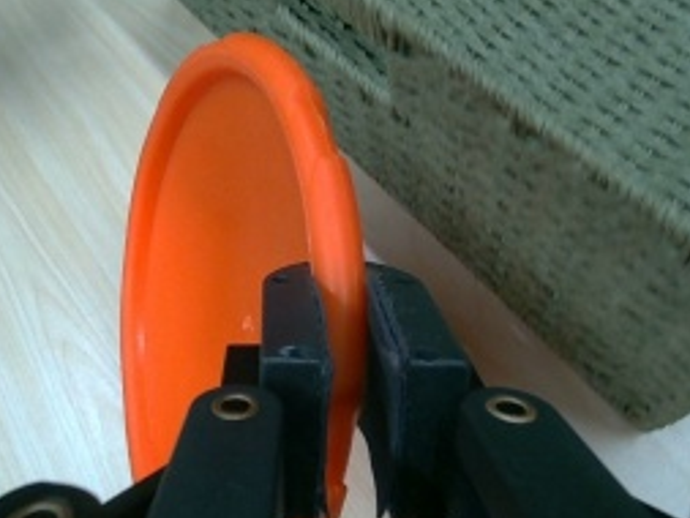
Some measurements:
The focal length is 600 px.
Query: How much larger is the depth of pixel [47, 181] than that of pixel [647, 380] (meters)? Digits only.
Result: 0.131
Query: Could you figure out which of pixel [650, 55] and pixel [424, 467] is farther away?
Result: pixel [650, 55]
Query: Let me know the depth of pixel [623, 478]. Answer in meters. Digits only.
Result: 0.244
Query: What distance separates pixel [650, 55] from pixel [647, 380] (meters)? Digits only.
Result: 0.184
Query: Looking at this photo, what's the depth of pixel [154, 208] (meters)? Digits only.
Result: 0.225
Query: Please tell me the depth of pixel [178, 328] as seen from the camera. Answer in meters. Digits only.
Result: 0.221
